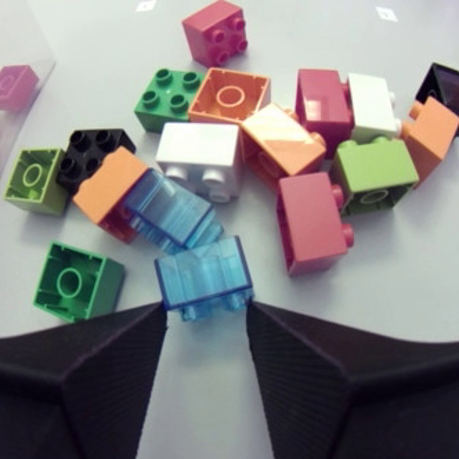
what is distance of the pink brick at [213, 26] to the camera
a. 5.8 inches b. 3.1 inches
a
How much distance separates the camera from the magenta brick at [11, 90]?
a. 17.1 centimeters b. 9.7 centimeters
a
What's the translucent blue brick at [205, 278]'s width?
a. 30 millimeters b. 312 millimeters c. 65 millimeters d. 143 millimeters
a
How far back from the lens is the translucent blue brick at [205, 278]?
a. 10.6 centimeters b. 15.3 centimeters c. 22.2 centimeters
a
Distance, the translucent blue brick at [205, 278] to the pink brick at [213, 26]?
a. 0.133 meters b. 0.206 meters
a
